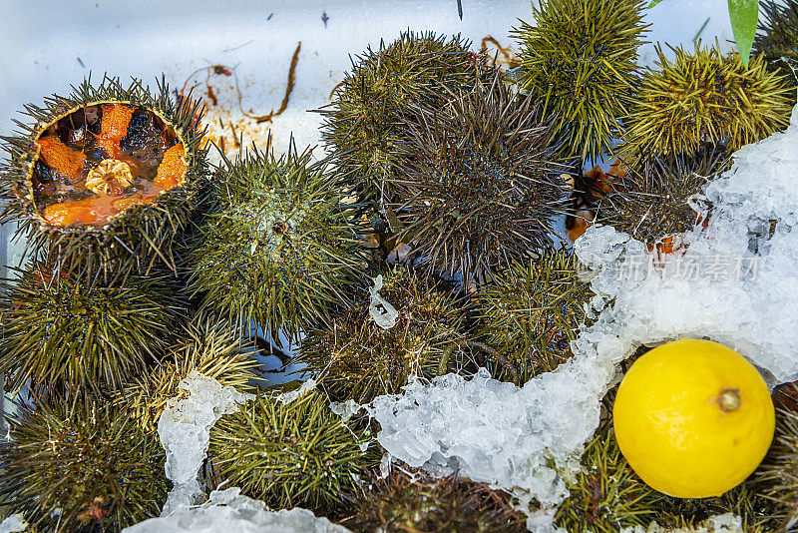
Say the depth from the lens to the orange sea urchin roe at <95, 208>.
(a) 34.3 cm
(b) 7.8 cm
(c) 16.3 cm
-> a
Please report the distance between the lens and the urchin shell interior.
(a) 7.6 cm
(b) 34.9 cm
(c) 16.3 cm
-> b
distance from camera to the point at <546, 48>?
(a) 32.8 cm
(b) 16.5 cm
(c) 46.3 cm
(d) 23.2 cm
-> a
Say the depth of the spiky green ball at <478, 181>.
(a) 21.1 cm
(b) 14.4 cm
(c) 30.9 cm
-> c
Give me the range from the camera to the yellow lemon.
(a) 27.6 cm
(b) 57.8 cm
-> a
